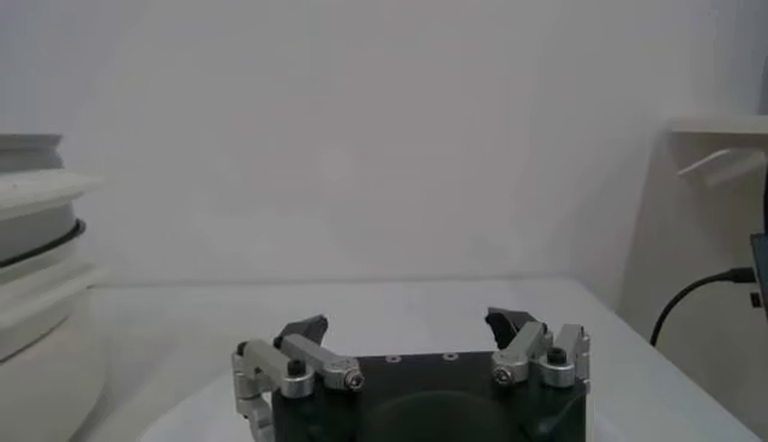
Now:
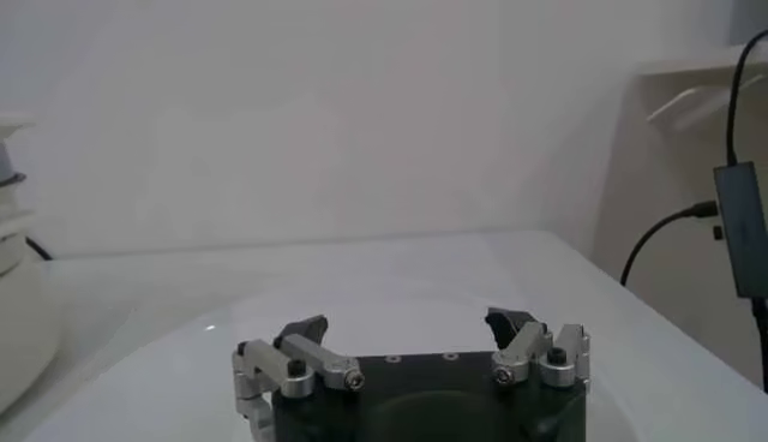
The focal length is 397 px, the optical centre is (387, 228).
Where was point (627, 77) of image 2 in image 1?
[656, 133]
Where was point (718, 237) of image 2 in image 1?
[756, 304]
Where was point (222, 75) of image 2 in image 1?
[262, 122]
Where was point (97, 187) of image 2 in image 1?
[138, 223]
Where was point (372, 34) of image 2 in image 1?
[407, 88]
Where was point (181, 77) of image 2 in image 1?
[224, 124]
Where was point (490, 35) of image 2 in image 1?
[521, 91]
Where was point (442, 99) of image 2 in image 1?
[472, 150]
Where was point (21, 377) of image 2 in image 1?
[69, 423]
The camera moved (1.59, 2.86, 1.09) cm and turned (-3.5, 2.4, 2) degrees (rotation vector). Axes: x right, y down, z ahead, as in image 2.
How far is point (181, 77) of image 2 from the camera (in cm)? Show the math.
Same point in image 1: (224, 124)
Lens distortion: small
With the camera's turn undone = (224, 124) rotated by (3.5, -2.4, -2) degrees = (197, 102)
Disparity in y = 102 - 77 = 25 px
Pixels from centre = 102 - 228 = -126 px
Depth = (focal length * move down - pixels from centre * move ahead) / disparity = (397 * 2.86 - (-126) * 1.09) / 25 = (1135.42 - (-137.34)) / 25 = 1272.76 / 25 = 50.9 cm
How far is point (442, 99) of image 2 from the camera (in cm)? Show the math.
Same point in image 1: (472, 150)
Lens distortion: small
With the camera's turn undone = (472, 150) rotated by (3.5, -2.4, -2) degrees = (453, 123)
Disparity in y = 123 - 99 = 24 px
Pixels from centre = 123 - 228 = -105 px
Depth = (focal length * move down - pixels from centre * move ahead) / disparity = (397 * 2.86 - (-105) * 1.09) / 24 = (1135.42 - (-114.45)) / 24 = 1249.87 / 24 = 52.1 cm
